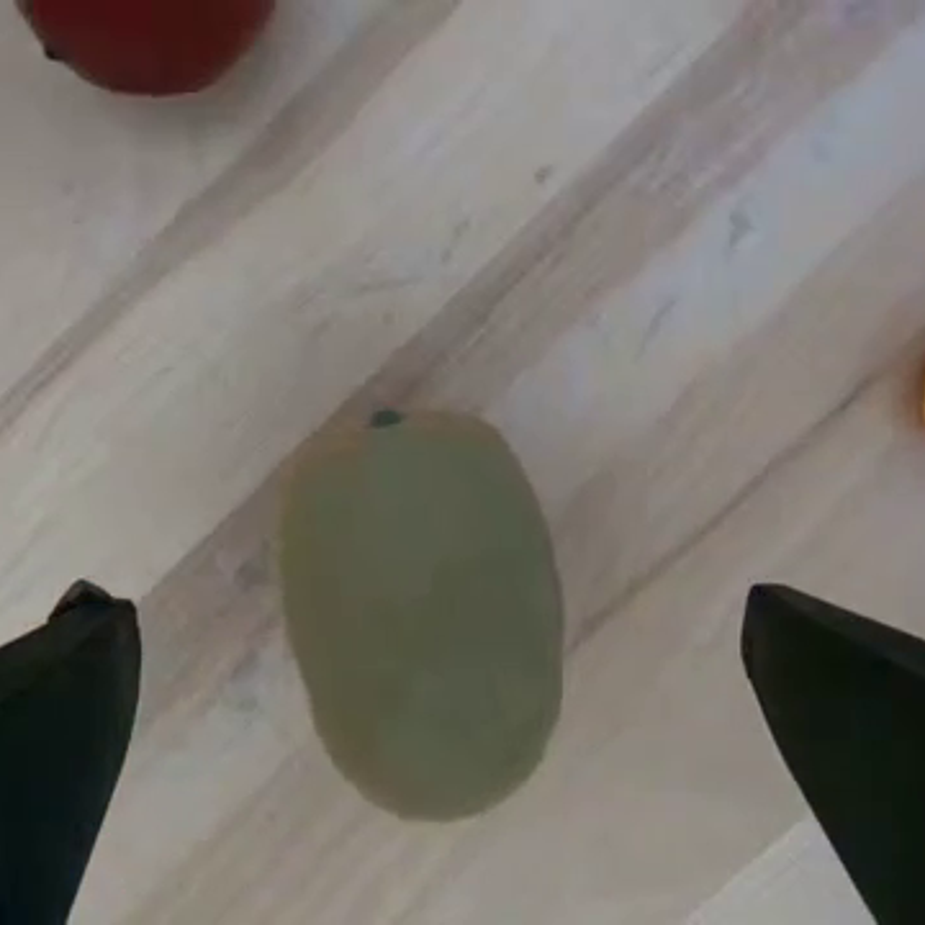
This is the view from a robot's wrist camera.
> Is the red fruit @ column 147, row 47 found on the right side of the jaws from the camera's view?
no
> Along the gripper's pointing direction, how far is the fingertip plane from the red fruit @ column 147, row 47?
39 millimetres
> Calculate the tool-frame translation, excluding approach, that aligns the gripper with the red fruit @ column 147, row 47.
42 millimetres left, then 72 millimetres up
